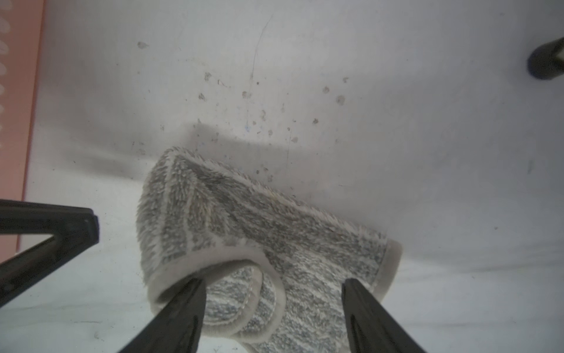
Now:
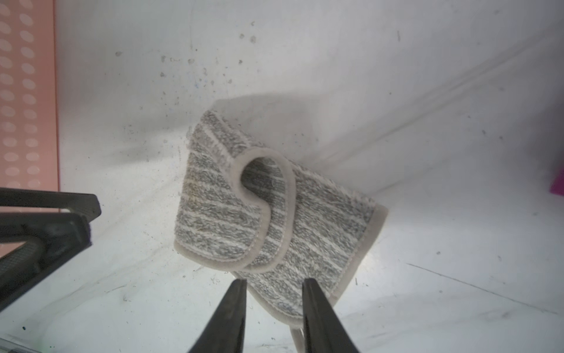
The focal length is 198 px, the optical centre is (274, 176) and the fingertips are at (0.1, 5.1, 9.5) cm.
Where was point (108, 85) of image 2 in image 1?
[119, 81]
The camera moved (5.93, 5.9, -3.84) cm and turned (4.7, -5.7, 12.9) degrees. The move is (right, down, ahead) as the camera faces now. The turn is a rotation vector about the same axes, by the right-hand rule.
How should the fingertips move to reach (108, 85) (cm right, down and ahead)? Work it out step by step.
In image 1: (119, 81)
Lens distortion: small
With the camera's turn undone = (119, 81) rotated by (-4.7, 5.7, -12.9) degrees = (139, 137)
Disparity in y = 137 - 85 = 52 px
Pixels from centre = 137 - 176 = -39 px
Depth = (focal length · move down - pixels from centre · move ahead) / disparity = (198 · 5.9 - (-39) · (-3.84)) / 52 = (1168.2 - 149.76) / 52 = 1018.44 / 52 = 19.6 cm
Right of the camera ≈ -16.5 cm
Down from the camera ≈ -8.4 cm
Offset = (right, down, depth) - fingertips = (-16.5, -8.4, 19.6) - (0.1, 5.1, 9.5) = (-16.6, -13.5, 10.1) cm
Would the fingertips close on that exact spot? no
